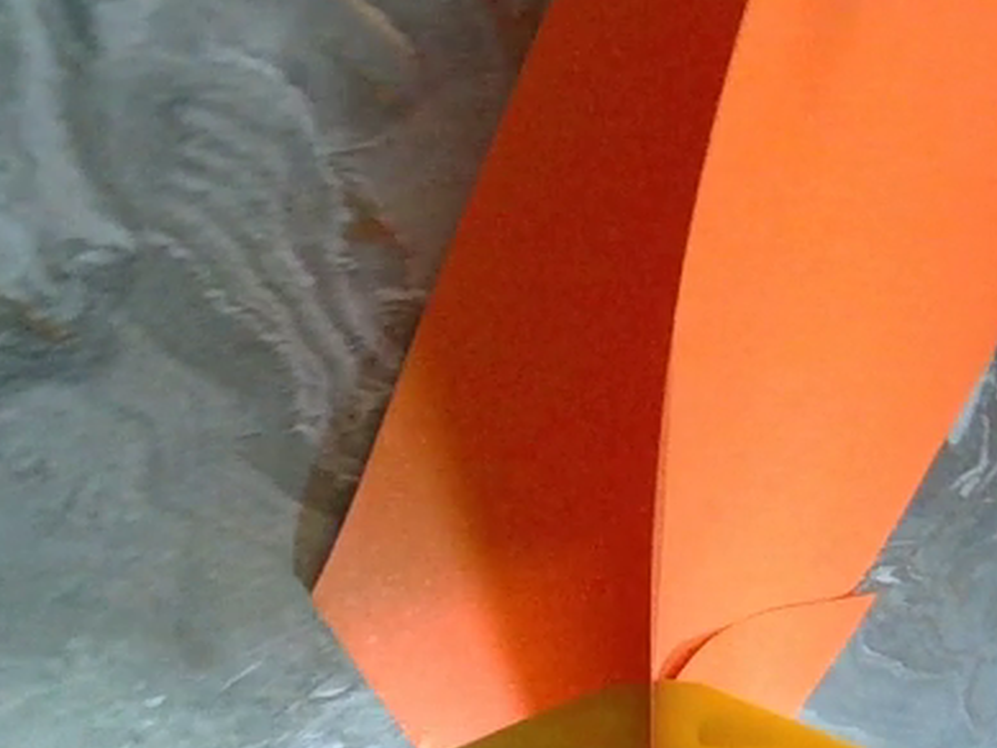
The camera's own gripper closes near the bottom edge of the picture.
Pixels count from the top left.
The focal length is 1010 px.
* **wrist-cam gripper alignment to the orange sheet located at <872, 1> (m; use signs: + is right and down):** [0.021, -0.062]
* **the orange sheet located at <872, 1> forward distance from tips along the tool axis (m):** 0.033
